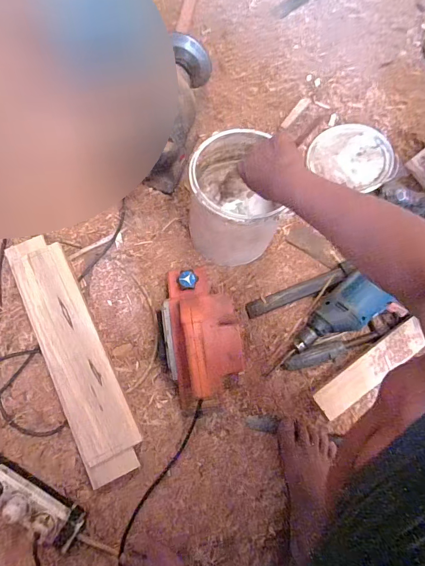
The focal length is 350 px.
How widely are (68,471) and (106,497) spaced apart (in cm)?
8.4

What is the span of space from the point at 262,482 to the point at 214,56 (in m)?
0.995

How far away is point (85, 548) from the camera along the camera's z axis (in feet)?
1.935

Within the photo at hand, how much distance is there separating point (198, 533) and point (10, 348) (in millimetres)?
489

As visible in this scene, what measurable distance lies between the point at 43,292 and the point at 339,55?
933 mm

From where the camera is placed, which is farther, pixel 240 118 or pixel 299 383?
pixel 240 118

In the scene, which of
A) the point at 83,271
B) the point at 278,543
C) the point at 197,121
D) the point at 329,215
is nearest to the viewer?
the point at 329,215

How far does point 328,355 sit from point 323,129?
1.784 feet

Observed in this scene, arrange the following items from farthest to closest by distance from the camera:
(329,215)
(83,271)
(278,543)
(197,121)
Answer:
(197,121), (83,271), (278,543), (329,215)

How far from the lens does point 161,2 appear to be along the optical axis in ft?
3.248

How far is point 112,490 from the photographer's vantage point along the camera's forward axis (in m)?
0.597

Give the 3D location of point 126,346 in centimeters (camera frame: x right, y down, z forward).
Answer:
(-16.8, 12.5, 66.9)

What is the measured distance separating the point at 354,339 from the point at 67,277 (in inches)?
22.63

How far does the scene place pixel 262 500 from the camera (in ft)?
1.954

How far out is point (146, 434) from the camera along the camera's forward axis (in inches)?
24.50

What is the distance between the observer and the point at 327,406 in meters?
0.609

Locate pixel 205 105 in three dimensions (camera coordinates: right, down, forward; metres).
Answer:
(-0.020, -0.435, 0.885)

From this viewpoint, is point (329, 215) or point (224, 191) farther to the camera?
point (224, 191)

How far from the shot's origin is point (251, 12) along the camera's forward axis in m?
0.995

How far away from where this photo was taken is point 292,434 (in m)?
0.630

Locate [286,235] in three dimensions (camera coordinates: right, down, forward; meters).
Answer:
(0.159, -0.101, 0.781)

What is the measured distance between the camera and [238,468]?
0.615 metres

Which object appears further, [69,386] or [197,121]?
[197,121]
